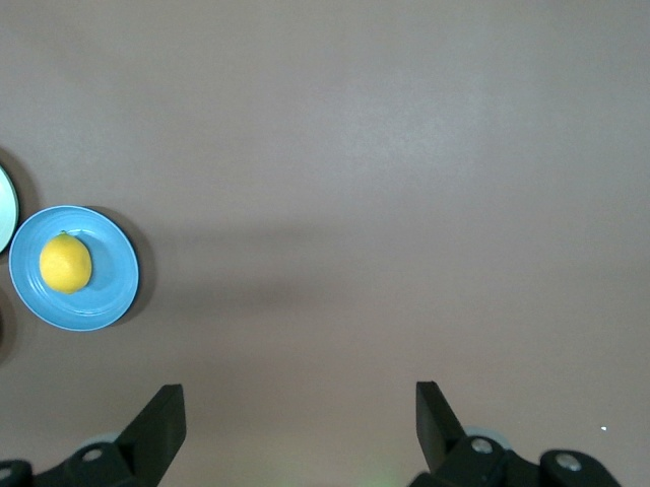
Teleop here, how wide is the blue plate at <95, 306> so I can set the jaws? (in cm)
19.7 cm
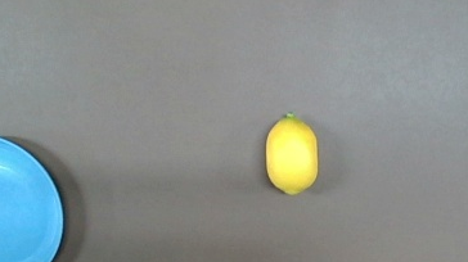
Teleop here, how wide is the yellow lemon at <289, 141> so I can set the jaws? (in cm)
5.6 cm
